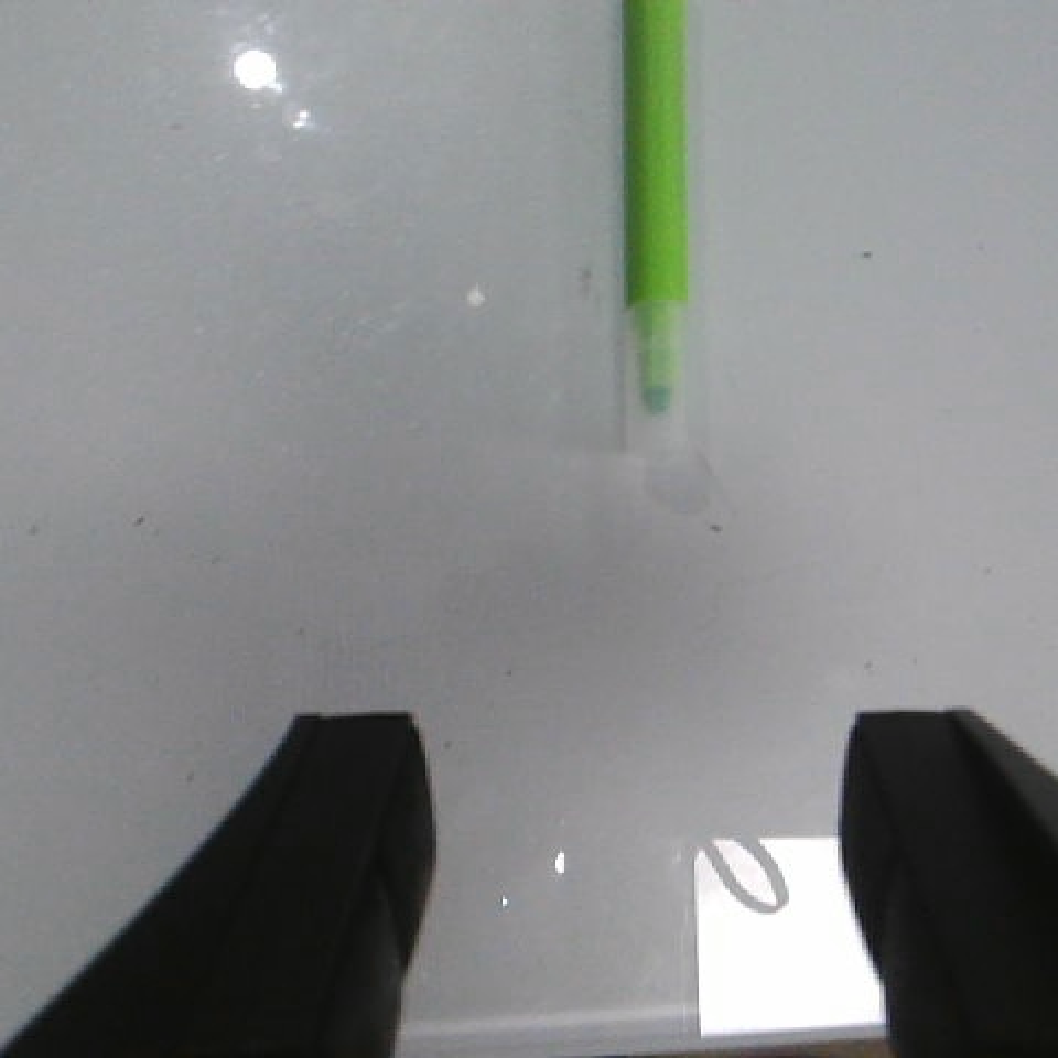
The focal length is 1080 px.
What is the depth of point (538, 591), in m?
0.264
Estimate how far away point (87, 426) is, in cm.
26.9
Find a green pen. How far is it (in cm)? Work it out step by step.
Position in the image: (649, 252)
Endpoints: (627, 219), (687, 218)
Apparent size = √((687 - 627)² + (219 - 218)²) = 60 px
Real size ≈ 1.5 cm
Distance = focal length × real size / apparent size = 1080 × 1.5 / 60 = 27.0 cm
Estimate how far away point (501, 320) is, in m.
0.274
